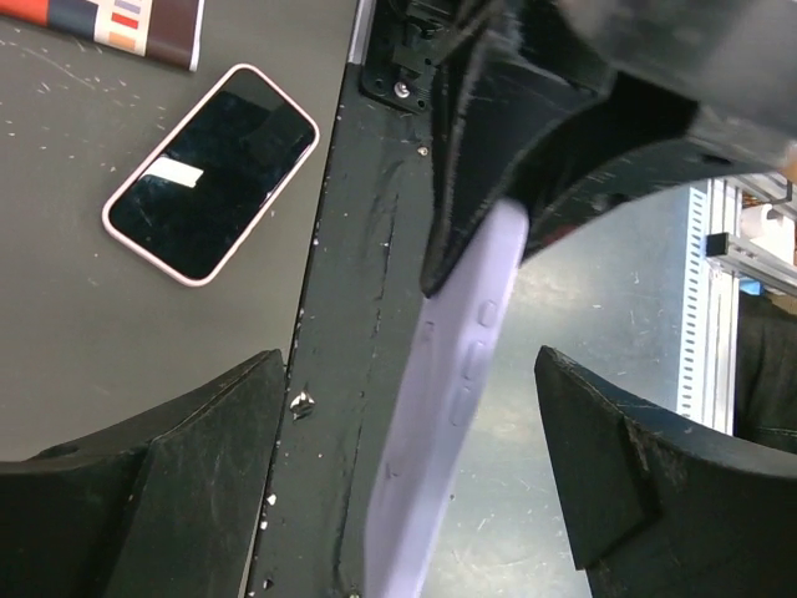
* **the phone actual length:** 15 cm.
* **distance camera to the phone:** 32 cm.
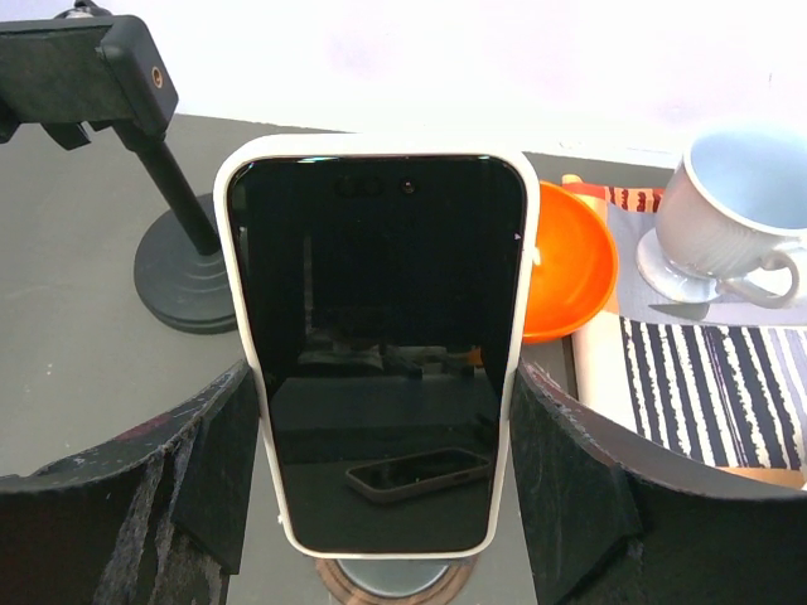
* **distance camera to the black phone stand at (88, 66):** 18 cm.
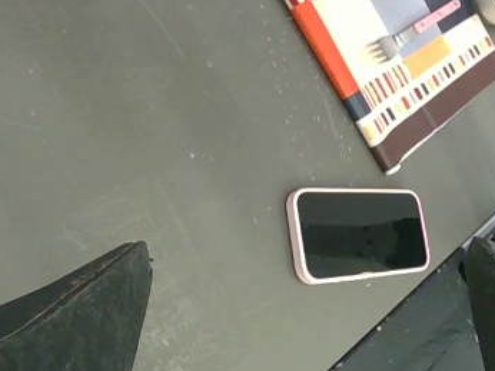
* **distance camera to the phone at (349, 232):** 47 cm.
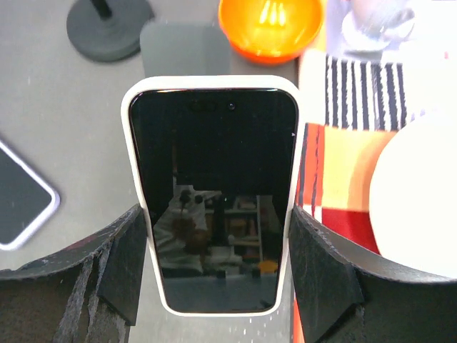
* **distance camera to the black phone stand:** 35 cm.
